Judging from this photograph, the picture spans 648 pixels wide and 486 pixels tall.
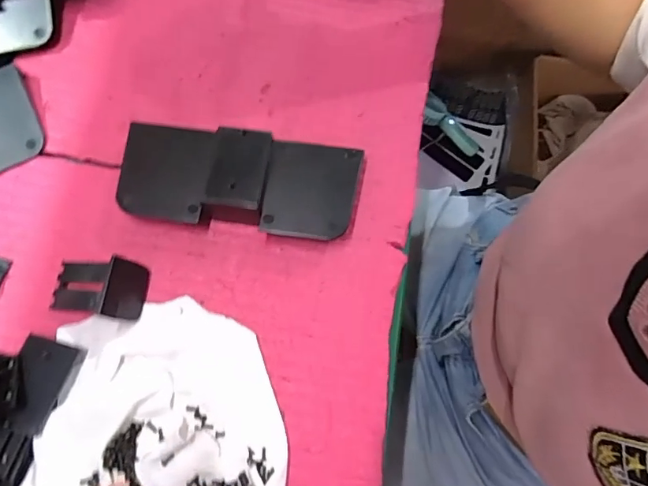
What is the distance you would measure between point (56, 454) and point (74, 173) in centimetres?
19.0

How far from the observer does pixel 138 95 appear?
366 mm

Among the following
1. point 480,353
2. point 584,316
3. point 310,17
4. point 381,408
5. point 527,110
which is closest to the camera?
point 584,316

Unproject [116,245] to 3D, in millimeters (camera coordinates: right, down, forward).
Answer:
(-146, 2, 334)

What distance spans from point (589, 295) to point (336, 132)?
0.203 meters

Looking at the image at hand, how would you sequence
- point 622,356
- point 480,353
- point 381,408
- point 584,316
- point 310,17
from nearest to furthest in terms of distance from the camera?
1. point 622,356
2. point 584,316
3. point 381,408
4. point 310,17
5. point 480,353

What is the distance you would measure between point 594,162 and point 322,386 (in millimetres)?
217

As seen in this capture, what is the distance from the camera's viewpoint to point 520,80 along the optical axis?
97.3cm

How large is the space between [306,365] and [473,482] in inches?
11.59

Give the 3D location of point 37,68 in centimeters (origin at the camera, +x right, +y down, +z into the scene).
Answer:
(-22.2, -13.5, 36.8)

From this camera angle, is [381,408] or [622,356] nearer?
[622,356]

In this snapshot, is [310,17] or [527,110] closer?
[310,17]

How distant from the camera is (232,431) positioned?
0.301 metres

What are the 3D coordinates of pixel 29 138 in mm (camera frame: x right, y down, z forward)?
(-217, -77, 350)

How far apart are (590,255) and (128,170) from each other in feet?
0.977

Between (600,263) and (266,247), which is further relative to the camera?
(266,247)

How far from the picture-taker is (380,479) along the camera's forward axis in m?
0.302

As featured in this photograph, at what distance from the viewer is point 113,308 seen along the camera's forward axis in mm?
298

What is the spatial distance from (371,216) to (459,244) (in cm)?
23.8

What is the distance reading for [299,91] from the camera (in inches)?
14.57

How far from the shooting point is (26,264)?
0.328m

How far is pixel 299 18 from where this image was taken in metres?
0.390

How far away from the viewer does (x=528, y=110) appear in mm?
1003
